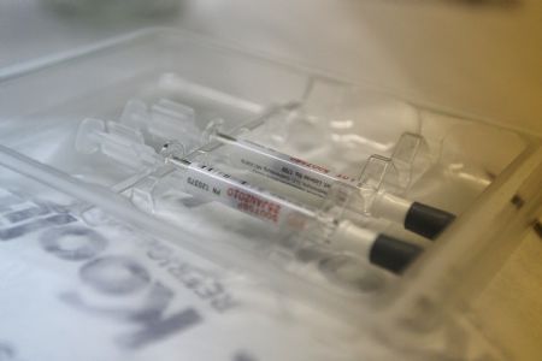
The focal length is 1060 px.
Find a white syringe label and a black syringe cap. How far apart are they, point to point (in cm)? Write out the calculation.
White syringe label: at (286, 169), depth ≈ 31.2 cm
Black syringe cap: at (393, 253), depth ≈ 25.8 cm
Difference in the image plane ≈ 3.3 cm
Depth difference = 31.2 - 25.8 = 5.4 cm
Total distance = √(difference in the image plane² + depth difference²) = √(3.3² + 5.4²) = 6.3 cm
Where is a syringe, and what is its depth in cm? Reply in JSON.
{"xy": [293, 215], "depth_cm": 27.8}
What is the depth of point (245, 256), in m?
0.250
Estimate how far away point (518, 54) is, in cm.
34.6
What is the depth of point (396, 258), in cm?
25.7
